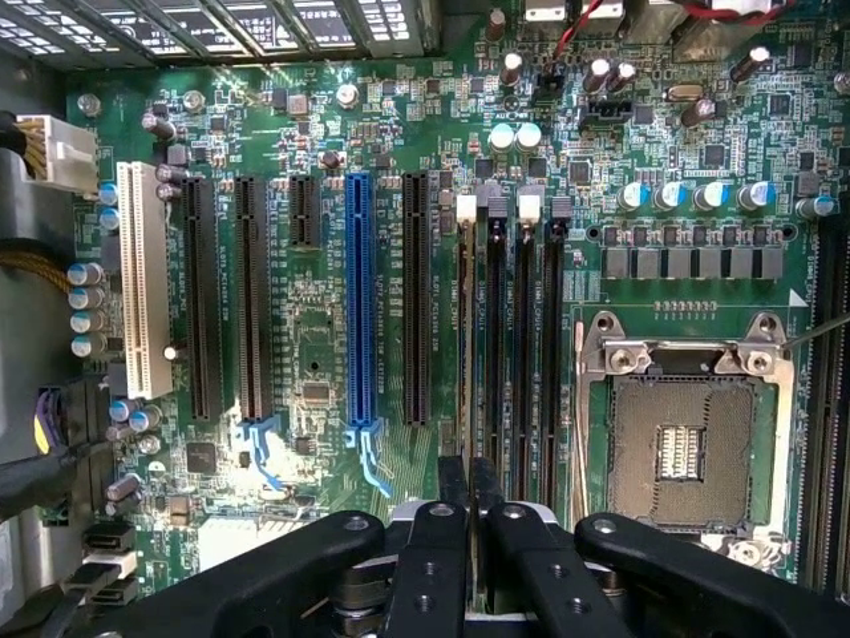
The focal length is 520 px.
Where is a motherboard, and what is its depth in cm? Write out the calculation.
Position in the image: (379, 266)
Edges: (78, 303), (814, 288)
Apparent span = sqrt((814 - 78)^2 + (303 - 288)^2) = 736 px
Actual span: about 26.4 cm
Distance from the camera = focal length * actual span / apparent span = 520 * 26.4 / 736 = 18.7 cm
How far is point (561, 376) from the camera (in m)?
0.188
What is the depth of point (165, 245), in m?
0.193
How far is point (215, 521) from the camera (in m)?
0.199
